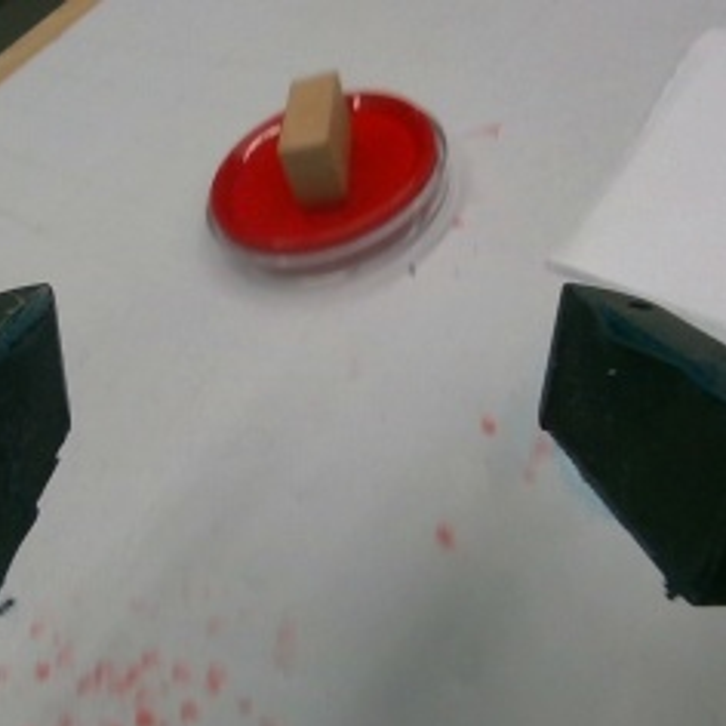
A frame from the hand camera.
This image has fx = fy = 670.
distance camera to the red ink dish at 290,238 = 199 mm
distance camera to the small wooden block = 188 mm
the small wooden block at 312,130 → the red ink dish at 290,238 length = 31 mm
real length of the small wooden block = 39 mm
